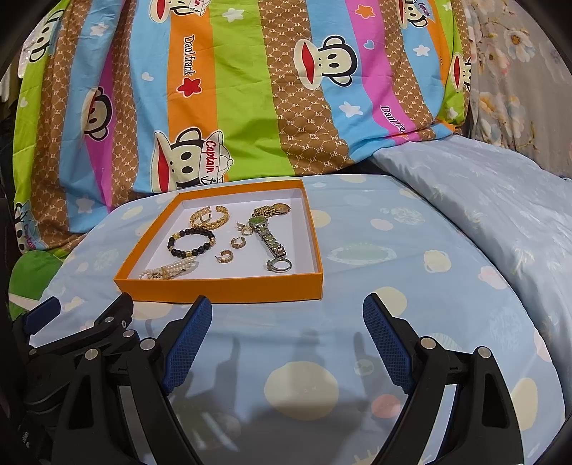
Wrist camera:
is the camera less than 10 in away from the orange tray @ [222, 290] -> Yes
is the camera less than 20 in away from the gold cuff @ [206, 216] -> Yes
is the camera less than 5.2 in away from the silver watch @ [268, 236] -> No
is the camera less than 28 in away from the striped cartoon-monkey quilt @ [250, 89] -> Yes
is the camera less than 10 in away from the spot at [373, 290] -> Yes
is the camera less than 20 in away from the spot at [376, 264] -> Yes
